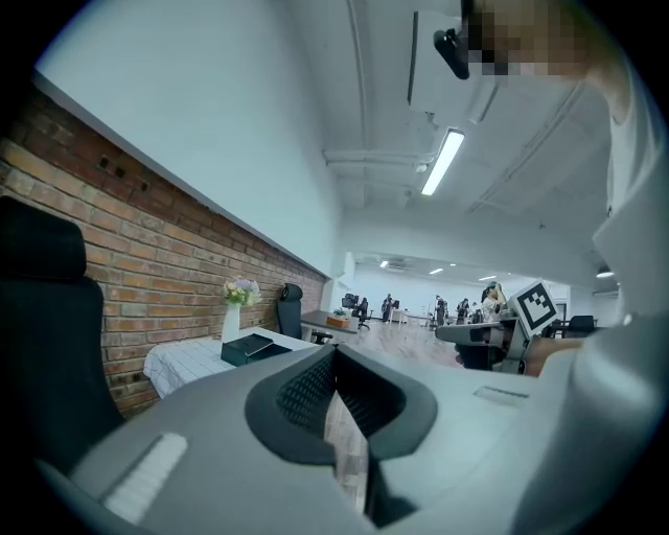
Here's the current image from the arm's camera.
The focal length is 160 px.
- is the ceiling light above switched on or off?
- the long ceiling light is switched on.
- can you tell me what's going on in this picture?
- it's a wide fisheye view of a big open indoor space with a brick wall, office chairs, a table with flowers on it, and someone in a light top close by on the right.
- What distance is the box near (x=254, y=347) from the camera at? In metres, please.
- 0.64 m
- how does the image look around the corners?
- dark and heavily vignetted
